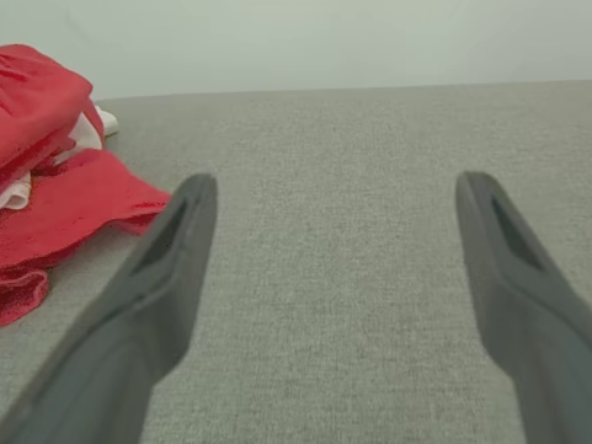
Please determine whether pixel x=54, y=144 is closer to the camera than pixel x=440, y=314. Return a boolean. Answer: False
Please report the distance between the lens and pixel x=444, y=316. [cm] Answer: 25.5 centimetres
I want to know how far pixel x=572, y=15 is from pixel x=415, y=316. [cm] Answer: 48.2 centimetres
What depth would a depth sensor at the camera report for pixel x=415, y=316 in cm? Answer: 25.7 centimetres
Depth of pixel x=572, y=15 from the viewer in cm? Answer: 59.0 centimetres
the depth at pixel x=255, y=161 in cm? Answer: 38.2 centimetres
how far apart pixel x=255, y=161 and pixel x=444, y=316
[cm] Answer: 17.4 centimetres
